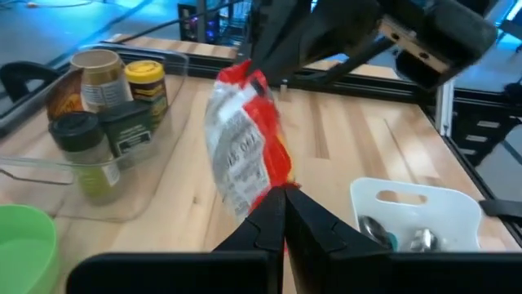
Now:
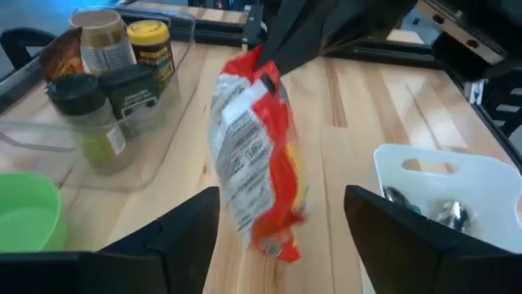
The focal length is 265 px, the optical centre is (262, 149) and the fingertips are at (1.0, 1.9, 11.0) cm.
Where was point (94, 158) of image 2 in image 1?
[89, 191]
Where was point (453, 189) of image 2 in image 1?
[424, 217]
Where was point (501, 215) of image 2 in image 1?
[465, 241]
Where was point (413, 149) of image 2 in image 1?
[387, 182]
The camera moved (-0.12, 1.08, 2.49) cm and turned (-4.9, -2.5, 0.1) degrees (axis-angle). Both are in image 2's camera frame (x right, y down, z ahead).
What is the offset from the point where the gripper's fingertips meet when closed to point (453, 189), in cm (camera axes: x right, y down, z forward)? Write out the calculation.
Same point in image 1: (424, 217)
Lens distortion: small
Corrected for the turn = (424, 217) rotated by (4.9, 2.5, -0.1) degrees = (437, 195)
Disparity in x = 437 - 453 = -16 px
Pixels from centre = 437 - 262 = 175 px
Depth = (focal length * move right - pixels from centre * move ahead) / disparity = (265 * (-0.12) - 175 * 2.49) / (-16) = (-31.8 - 435.75) / (-16) = -467.55 / (-16) = 29.2 cm
Right of the camera ~ 21.3 cm
Down from the camera ~ 4.4 cm
From the fingertips = (right, down, depth) - fingertips = (21.3, 4.4, 29.2) - (1.0, 1.9, 11.0) = (20.3, 2.5, 18.2) cm
Is that point where the fingertips would close? no
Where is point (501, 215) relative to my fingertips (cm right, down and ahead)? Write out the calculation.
Same point in image 1: (465, 241)
Lens distortion: small
Corrected for the turn = (465, 241) rotated by (4.9, 2.5, -0.1) degrees = (478, 219)
Disparity in x = 478 - 501 = -23 px
Pixels from centre = 478 - 262 = 216 px
Depth = (focal length * move right - pixels from centre * move ahead) / disparity = (265 * (-0.12) - 216 * 2.49) / (-23) = (-31.8 - 537.84) / (-23) = -569.64 / (-23) = 24.8 cm
Right of the camera ~ 22.6 cm
Down from the camera ~ 6.2 cm
From the fingertips = (right, down, depth) - fingertips = (22.6, 6.2, 24.8) - (1.0, 1.9, 11.0) = (21.6, 4.3, 13.8) cm
Is that point where the fingertips would close? no
